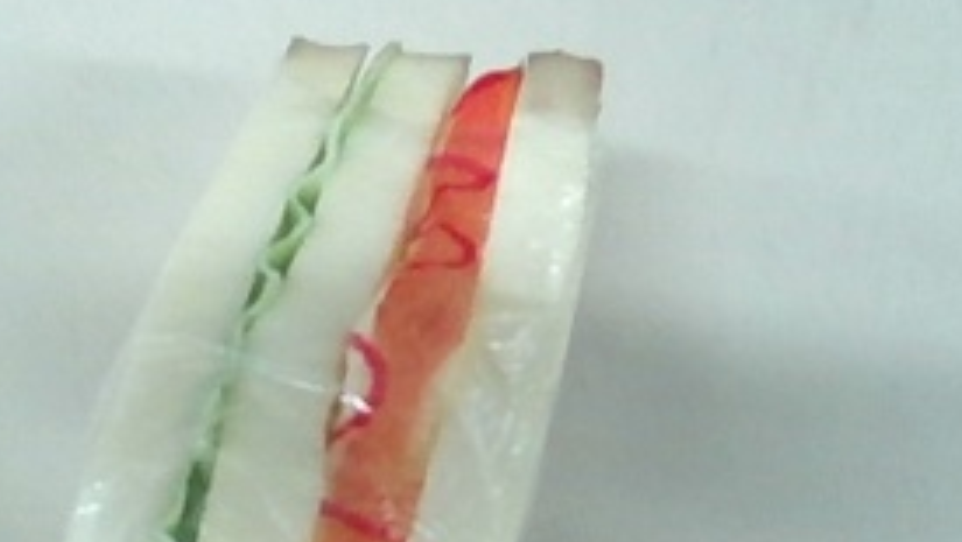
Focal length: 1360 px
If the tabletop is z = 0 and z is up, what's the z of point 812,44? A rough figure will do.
0 millimetres
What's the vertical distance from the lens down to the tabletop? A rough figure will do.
258 millimetres
